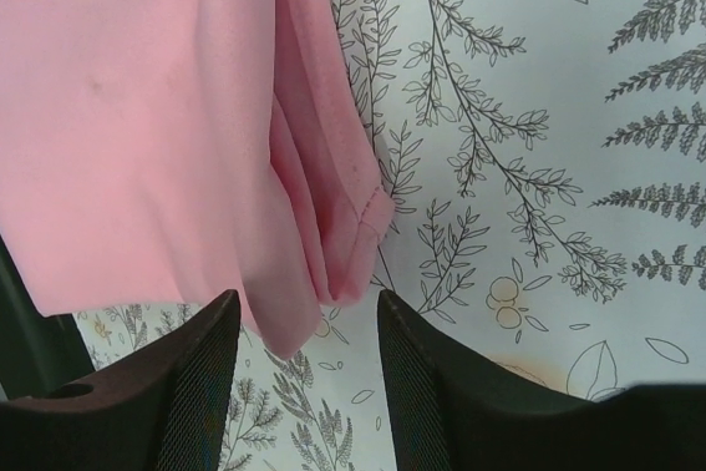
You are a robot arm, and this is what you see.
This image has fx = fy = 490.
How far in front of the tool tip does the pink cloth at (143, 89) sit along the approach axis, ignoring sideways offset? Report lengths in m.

Around 0.067m

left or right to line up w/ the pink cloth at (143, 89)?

Left

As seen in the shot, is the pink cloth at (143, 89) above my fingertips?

Yes

